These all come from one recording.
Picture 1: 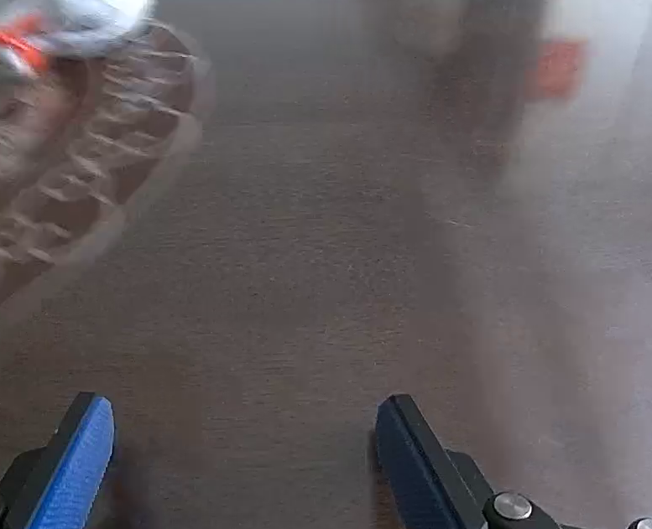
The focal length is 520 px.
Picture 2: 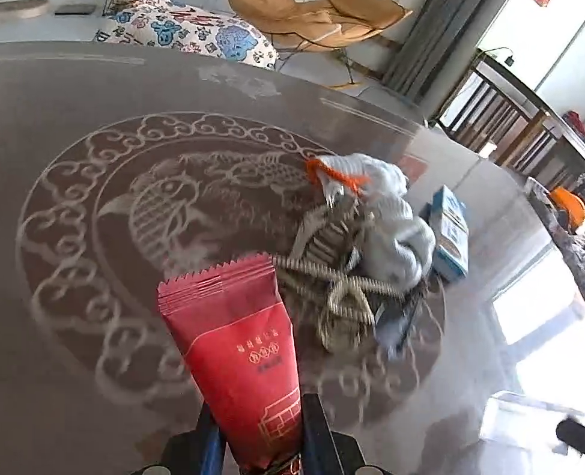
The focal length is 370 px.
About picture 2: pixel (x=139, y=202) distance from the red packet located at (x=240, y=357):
20 cm
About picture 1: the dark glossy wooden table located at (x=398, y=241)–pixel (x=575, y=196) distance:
8 cm
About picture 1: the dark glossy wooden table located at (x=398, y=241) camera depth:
17 cm
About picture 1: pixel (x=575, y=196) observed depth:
18 cm
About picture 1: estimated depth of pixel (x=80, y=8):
22 cm
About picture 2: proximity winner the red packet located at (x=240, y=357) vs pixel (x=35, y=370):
The red packet located at (x=240, y=357)
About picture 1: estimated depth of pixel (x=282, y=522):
11 cm
